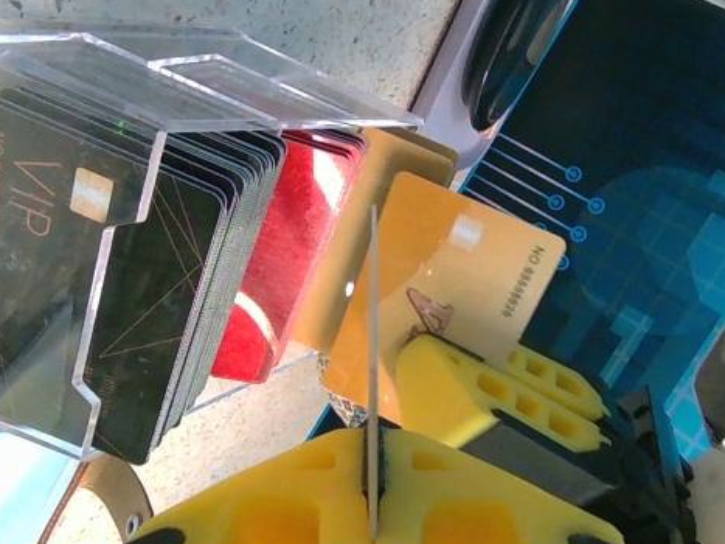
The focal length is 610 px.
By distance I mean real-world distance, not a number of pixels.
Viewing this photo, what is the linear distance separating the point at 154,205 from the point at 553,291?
611 millimetres

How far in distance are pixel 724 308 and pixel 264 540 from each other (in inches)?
26.80

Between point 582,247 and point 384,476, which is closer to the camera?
point 384,476

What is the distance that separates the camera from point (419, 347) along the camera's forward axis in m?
0.192

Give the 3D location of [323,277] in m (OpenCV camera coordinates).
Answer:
(-0.013, 0.002, 0.206)

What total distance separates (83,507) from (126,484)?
5.2 cm

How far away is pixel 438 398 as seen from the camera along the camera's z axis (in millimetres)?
180

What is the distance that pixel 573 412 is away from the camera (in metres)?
0.194

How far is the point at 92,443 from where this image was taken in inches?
6.41

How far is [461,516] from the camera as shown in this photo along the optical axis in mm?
71

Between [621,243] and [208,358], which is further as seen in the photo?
[621,243]

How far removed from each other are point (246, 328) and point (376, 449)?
12.4cm

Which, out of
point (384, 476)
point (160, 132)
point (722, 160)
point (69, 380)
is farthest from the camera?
point (722, 160)

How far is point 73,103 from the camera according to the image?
0.389 feet

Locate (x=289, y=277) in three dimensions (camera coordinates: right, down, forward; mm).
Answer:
(-22, 1, 182)

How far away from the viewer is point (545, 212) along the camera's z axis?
0.684 meters

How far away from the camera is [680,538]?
0.561 feet

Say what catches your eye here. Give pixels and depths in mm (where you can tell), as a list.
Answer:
- thin card (373, 305)
- gold card (475, 277): 181 mm
